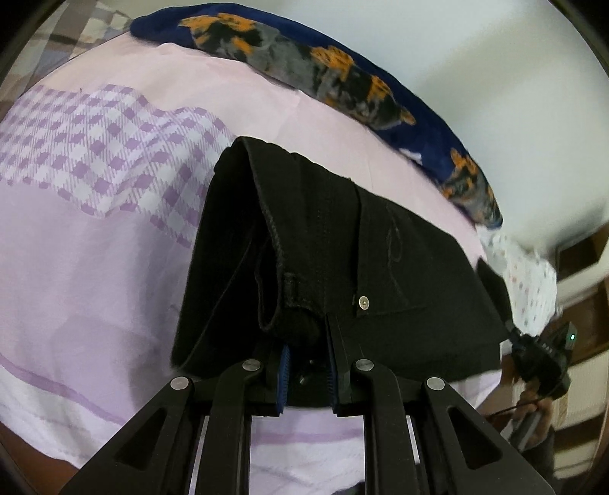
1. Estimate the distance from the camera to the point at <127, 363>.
9.9 cm
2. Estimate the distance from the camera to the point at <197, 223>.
17.0 cm
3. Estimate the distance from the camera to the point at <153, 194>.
14.4 cm
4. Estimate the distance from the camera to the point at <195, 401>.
6.0 cm
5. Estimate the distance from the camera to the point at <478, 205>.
56.4 cm
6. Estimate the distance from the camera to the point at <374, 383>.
6.5 cm
